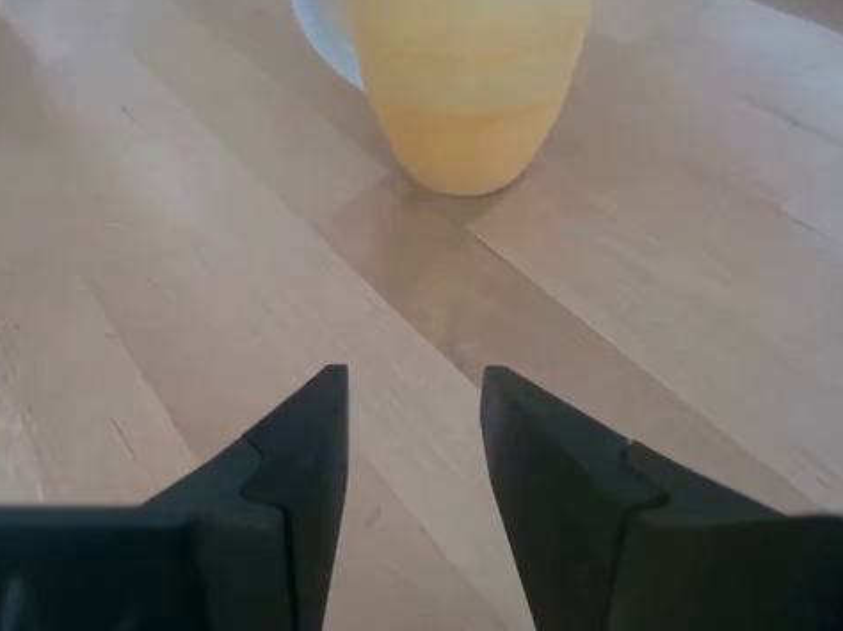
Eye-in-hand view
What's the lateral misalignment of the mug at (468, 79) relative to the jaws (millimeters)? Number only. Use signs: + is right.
24
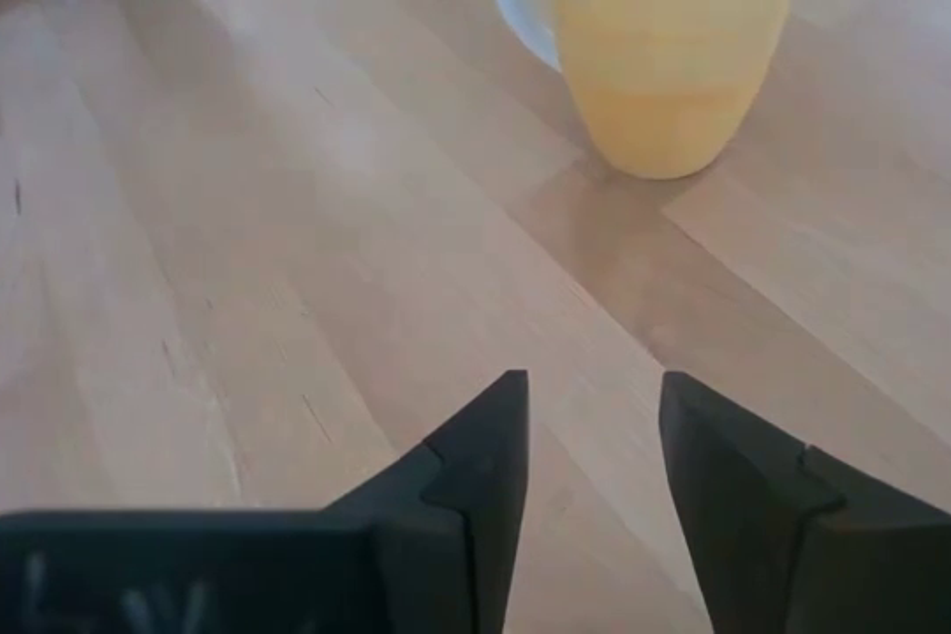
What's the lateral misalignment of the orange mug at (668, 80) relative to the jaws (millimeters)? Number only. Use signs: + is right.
31
